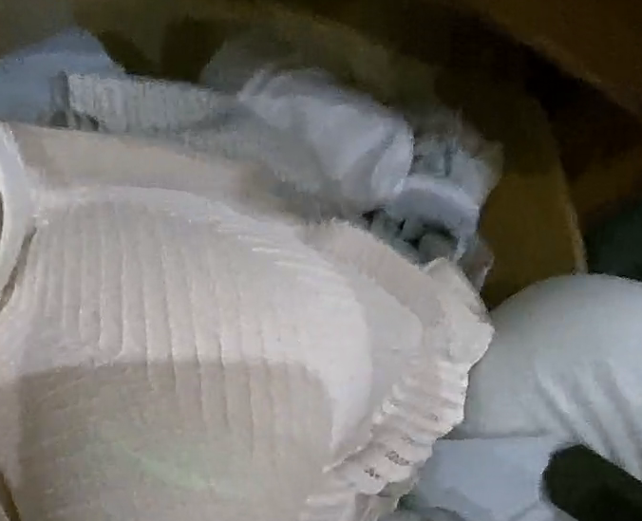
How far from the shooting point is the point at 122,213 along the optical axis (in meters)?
0.114

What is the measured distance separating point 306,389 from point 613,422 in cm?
10.2

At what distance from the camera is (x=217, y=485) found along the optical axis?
0.091 m

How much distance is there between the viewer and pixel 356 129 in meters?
0.222

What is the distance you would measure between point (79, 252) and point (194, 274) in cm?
2.3

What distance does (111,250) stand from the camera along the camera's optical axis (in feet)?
0.349

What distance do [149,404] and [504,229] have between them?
0.850 ft

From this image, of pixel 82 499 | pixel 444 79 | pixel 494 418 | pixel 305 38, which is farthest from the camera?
pixel 444 79

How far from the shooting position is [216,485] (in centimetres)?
9.1

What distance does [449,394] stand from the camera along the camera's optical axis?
0.147 meters

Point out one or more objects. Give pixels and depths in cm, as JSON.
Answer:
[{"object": "cream ribbed underwear", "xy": [175, 382], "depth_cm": 9.5}]

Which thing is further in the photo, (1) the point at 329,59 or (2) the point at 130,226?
(1) the point at 329,59

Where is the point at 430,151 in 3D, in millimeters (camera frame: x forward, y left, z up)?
(260, -51, 49)

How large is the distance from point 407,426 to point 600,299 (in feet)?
0.264

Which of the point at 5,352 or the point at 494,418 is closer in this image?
the point at 5,352

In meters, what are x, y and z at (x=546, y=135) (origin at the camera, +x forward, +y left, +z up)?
(0.289, -0.122, 0.067)

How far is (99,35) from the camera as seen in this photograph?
23.5 centimetres

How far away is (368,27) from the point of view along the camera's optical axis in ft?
1.062
